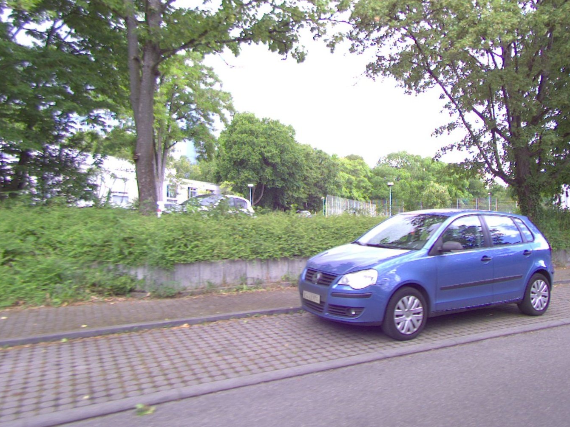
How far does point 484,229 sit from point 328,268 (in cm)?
226

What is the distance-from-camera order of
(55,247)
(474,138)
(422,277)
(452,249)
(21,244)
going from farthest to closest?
(474,138) > (55,247) > (21,244) > (452,249) > (422,277)

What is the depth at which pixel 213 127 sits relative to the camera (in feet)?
112

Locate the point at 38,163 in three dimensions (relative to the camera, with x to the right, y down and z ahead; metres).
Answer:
(-6.91, -1.36, 12.24)

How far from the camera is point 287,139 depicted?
60753 millimetres

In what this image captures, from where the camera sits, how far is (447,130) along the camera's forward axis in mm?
12086

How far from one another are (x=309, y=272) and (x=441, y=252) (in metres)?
1.62

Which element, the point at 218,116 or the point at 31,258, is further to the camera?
the point at 218,116

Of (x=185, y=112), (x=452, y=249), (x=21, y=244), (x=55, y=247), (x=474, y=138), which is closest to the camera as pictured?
(x=452, y=249)

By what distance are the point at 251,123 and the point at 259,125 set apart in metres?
1.77

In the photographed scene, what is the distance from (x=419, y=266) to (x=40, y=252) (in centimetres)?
607

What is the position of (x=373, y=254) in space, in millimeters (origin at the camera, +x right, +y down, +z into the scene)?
(1019, 454, 4756)

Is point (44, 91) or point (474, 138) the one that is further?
point (474, 138)

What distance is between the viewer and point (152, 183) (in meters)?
10.6

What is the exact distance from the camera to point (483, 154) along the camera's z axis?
40.2ft

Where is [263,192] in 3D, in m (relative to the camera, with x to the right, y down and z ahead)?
(-3.30, -3.11, 65.72)

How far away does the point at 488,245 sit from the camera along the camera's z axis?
5.27 meters

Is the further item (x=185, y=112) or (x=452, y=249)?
(x=185, y=112)

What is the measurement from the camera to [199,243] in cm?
715

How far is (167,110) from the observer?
32.1 metres

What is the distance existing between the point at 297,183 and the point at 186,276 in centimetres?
5551

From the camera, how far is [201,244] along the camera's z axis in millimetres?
7166

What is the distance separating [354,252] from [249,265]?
2800mm
